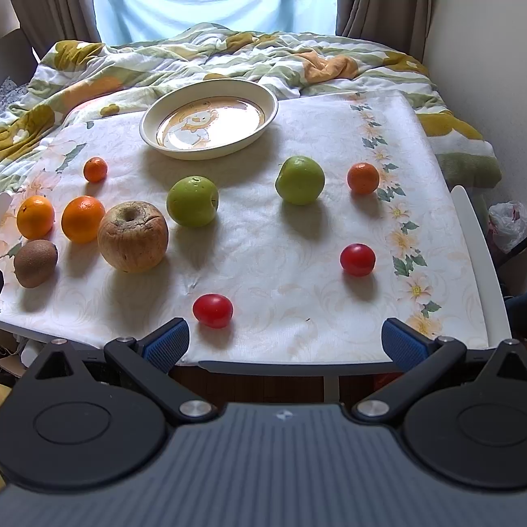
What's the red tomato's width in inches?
A grasp on the red tomato requires a jaw opening of about 1.4 in.
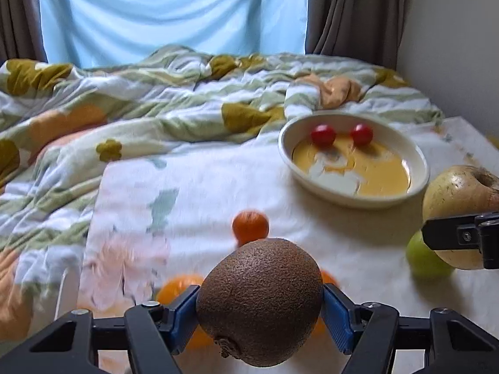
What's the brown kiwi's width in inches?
A grasp on the brown kiwi requires a jaw opening of about 2.1 in.
